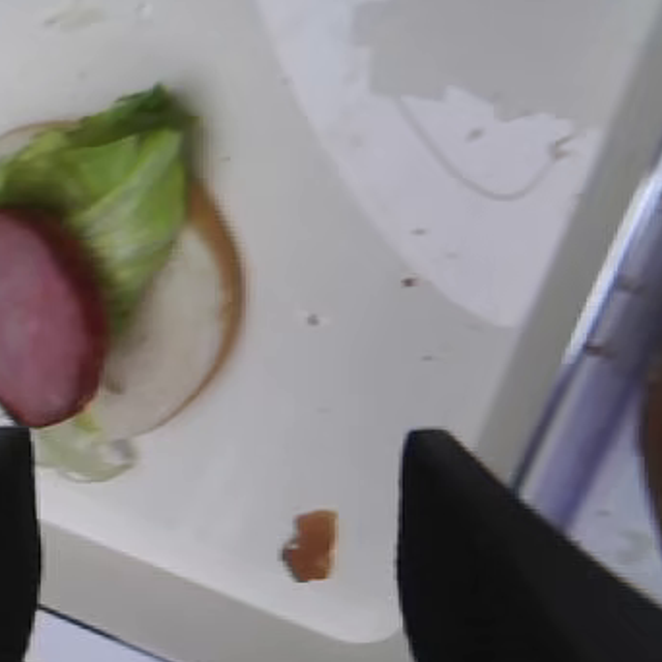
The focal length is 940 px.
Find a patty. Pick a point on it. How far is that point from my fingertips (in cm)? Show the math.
Where the fingertips would meet: at (218, 502), depth ~ 11.9 cm
Patty: at (31, 314), depth ~ 23.9 cm
Ahead = object depth - fingertip depth = 23.9 - 11.9 = 12.0 cm
Right of the fingertips ~ -4.7 cm
Down from the fingertips ~ -1.5 cm
Straight-line distance = sqrt(ahead**2 + right**2 + down**2) = sqrt(12.0**2 + (-4.7)**2 + (-1.5)**2) = 13.0 cm
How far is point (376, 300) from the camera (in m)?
0.250
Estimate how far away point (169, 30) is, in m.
0.241
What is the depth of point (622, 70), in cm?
21.1
